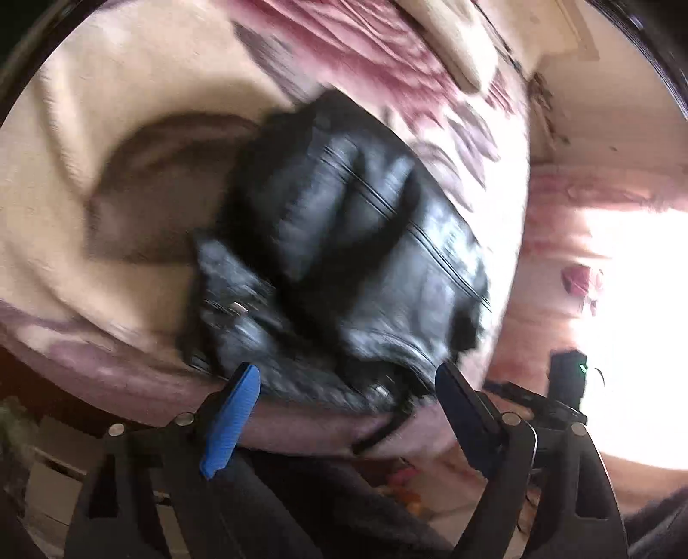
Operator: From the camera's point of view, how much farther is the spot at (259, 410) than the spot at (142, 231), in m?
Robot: The gap is 0.087 m.
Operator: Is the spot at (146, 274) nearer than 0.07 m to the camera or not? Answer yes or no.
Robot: no
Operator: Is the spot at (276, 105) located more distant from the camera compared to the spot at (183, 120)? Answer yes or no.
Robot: yes
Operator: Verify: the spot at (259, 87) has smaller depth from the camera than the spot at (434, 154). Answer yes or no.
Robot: yes
